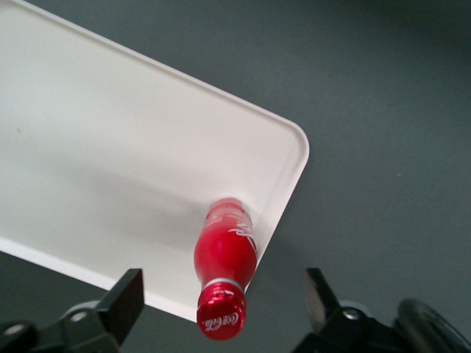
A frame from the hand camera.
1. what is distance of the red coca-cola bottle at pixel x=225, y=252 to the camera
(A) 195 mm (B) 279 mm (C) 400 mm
A
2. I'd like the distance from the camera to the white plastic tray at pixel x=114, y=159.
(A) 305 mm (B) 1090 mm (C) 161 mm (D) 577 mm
A
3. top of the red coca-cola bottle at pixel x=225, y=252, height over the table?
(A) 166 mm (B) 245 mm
A
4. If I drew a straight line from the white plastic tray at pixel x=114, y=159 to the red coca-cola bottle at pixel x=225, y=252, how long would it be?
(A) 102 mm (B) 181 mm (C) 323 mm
B
